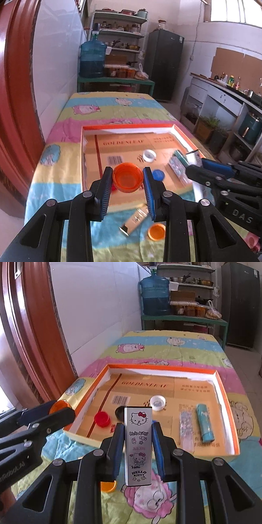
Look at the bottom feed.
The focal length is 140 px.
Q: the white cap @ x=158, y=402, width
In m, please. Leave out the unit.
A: 0.032
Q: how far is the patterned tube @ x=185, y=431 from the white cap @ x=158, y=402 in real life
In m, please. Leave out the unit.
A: 0.085
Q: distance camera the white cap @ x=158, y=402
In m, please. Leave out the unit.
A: 0.267
